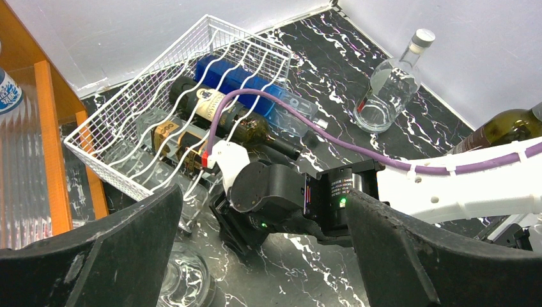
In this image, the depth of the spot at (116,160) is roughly 54.1 cm.
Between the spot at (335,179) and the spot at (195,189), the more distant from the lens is the spot at (195,189).
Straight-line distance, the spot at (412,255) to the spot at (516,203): 20.3 cm.
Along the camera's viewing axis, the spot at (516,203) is 21.4 cm out.
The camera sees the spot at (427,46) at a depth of 46.0 cm.
